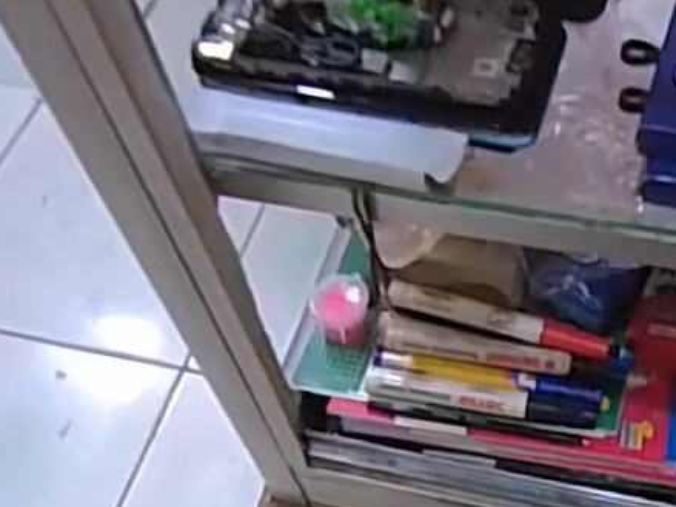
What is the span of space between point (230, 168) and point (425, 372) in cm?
21.7

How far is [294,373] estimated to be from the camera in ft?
2.117

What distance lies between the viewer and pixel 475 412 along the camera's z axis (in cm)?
59.1

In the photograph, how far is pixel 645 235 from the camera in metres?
0.397

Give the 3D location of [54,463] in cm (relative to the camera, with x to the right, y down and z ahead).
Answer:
(-23.1, 17.4, 85.8)

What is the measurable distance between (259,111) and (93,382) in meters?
0.507

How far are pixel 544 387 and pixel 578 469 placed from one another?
52 millimetres

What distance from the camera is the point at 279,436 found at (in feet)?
1.895

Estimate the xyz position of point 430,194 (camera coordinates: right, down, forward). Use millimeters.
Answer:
(41, -25, 416)

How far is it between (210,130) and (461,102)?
0.111 m

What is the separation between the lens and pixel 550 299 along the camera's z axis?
58.8cm

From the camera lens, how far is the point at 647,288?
0.618 m

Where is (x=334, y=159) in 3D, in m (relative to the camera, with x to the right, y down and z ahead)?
(0.000, -0.041, 0.426)

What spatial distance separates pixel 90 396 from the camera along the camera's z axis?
0.882 m

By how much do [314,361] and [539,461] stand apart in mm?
160

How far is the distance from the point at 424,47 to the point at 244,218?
53.2cm

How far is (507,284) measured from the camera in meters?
0.596

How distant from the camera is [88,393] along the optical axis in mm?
883
